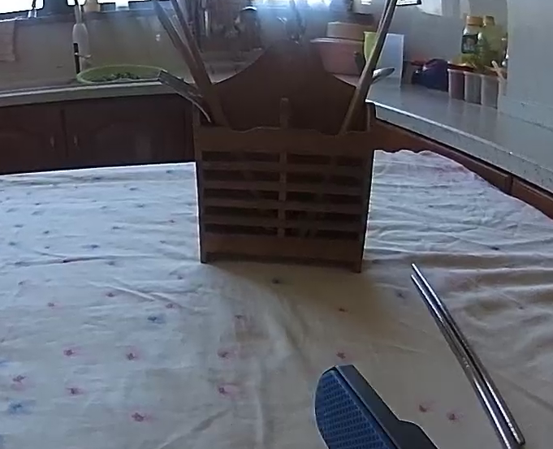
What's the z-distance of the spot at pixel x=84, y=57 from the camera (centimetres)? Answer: About 162.8 cm from the camera.
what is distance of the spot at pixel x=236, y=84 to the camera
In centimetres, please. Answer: Maybe 43.5 cm.
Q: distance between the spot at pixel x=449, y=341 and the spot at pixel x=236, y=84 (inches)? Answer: Roughly 10.8 in.
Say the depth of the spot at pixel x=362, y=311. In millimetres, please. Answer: 364 mm, roughly.
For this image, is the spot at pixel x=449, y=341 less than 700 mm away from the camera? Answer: yes
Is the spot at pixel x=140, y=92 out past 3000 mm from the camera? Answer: no
